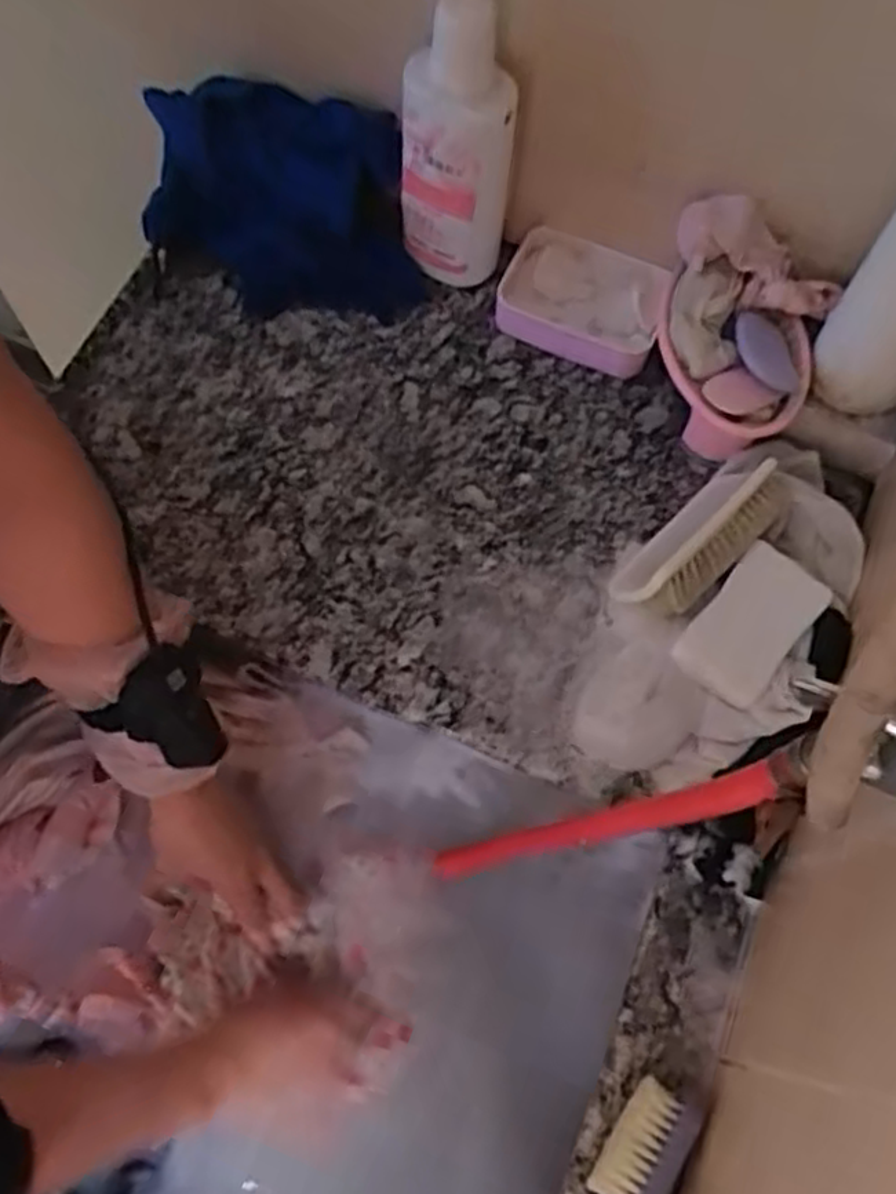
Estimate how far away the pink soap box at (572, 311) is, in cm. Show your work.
Edge pixels: (503, 273), (657, 329)
True span: about 12.9 cm
Span in the image = sqrt((657 - 503)^2 + (329 - 273)^2) = 164 px
Focal length: about 910 px
Depth = focal length * true span / span in the image = 910 * 12.9 / 164 = 71.6 cm
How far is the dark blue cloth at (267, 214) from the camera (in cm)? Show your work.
Edge pixels: (143, 210), (401, 209)
True span: about 20.1 cm
Span in the image = sqrt((401 - 143)^2 + (210 - 209)^2) = 258 px
Depth = focal length * true span / span in the image = 910 * 20.1 / 258 = 70.9 cm
